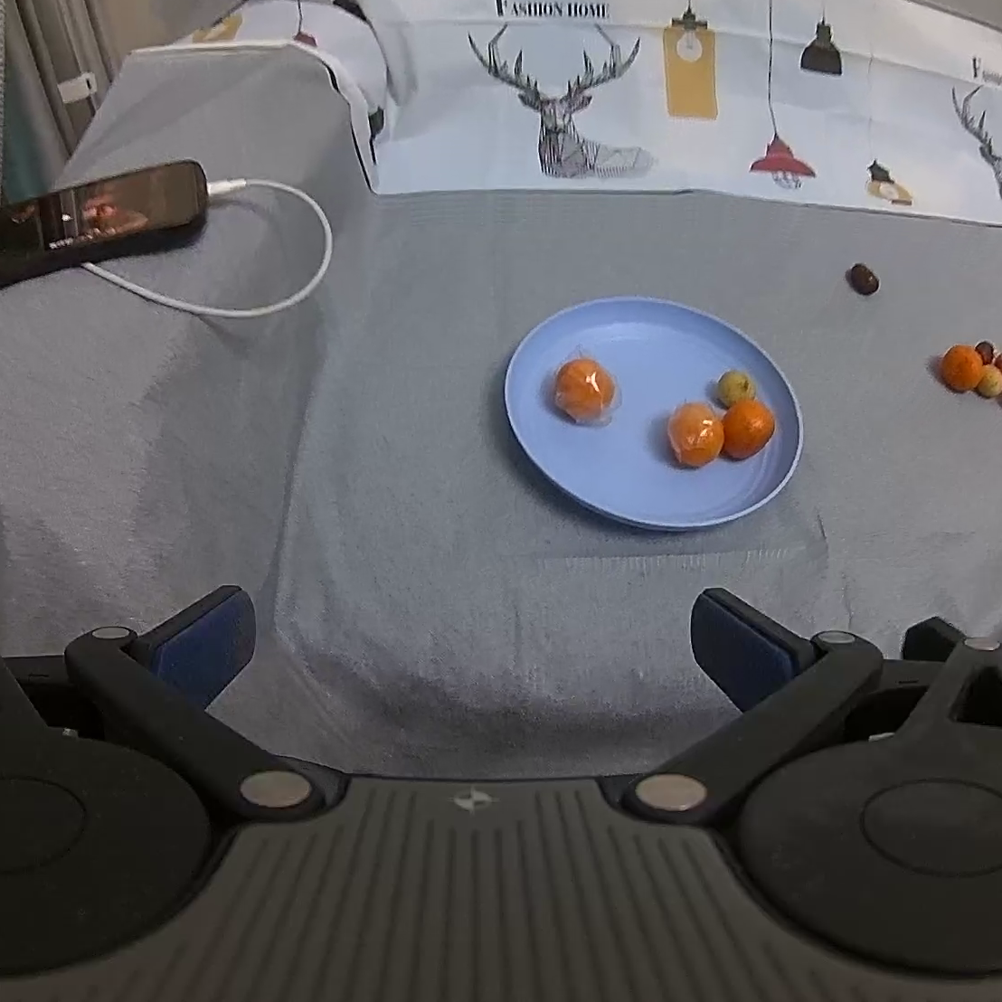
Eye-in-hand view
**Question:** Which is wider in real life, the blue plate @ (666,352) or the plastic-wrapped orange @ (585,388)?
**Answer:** the blue plate

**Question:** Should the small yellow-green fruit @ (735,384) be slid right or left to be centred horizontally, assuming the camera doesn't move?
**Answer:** left

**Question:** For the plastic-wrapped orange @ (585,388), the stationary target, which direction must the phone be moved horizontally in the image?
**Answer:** right

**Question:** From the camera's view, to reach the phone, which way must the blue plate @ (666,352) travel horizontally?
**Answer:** left

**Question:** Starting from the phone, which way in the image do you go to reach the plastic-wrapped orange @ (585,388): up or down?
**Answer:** down

